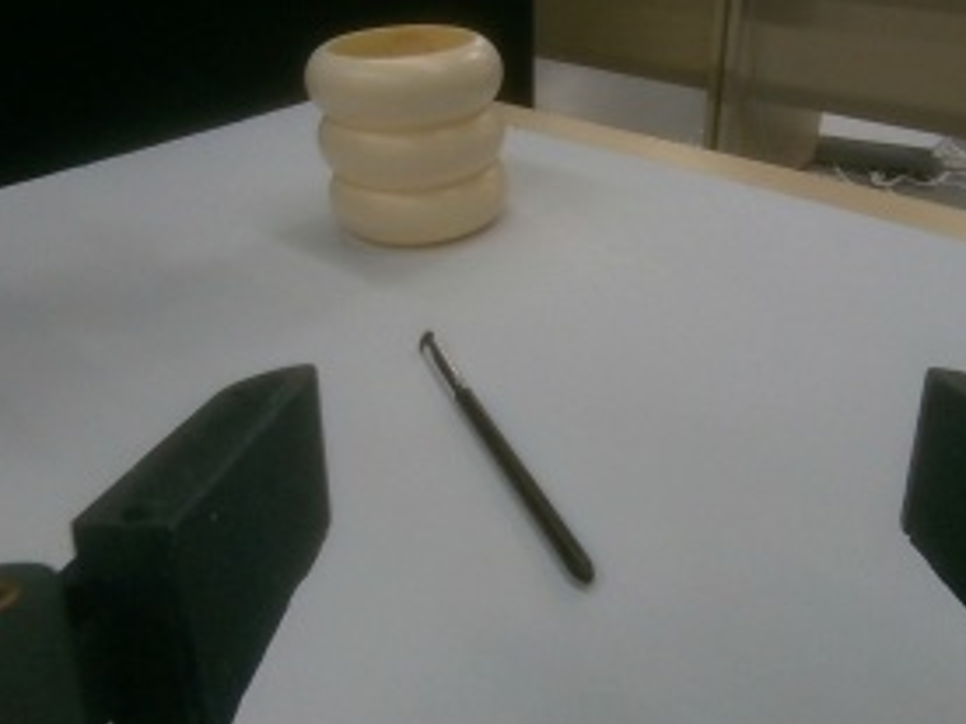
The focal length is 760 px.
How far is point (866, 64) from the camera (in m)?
1.616
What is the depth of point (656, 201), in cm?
46.2
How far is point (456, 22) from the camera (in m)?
1.372
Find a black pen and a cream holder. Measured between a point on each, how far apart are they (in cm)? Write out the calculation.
Black pen: pixel (533, 498), depth ≈ 25.2 cm
Cream holder: pixel (404, 82), depth ≈ 36.8 cm
Gap in the image plane ≈ 19.1 cm
Depth gap = 36.8 - 25.2 = 11.6 cm
Distance = √(gap in the image plane² + depth gap²) = √(19.1² + 11.6²) = 22.3 cm
